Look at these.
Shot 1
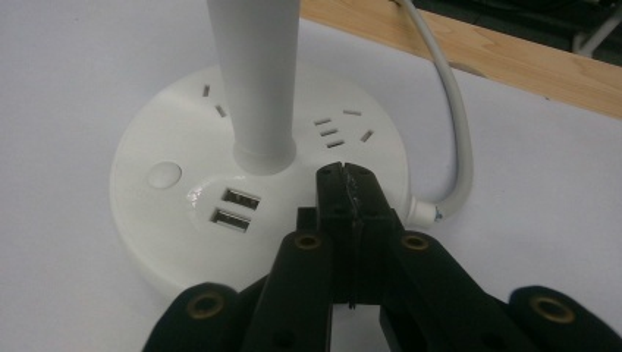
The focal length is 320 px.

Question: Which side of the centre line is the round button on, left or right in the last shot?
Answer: left

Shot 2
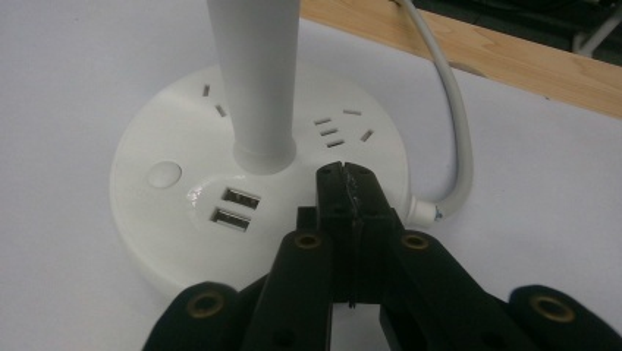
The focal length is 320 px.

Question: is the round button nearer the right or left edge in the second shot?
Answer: left

